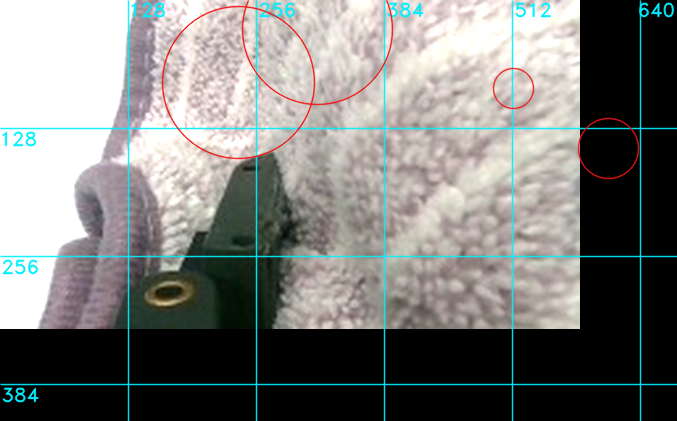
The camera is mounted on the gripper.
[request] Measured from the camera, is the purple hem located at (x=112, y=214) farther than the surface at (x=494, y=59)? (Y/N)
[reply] Y
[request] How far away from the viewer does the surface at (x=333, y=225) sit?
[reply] 3.4 inches
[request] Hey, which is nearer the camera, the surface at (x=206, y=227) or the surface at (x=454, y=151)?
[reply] the surface at (x=454, y=151)
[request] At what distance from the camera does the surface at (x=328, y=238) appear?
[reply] 3.4 inches
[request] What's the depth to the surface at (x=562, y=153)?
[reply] 2.3 inches
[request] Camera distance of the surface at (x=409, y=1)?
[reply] 2.7 inches
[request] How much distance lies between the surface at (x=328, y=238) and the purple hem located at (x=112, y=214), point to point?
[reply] 1.5 inches
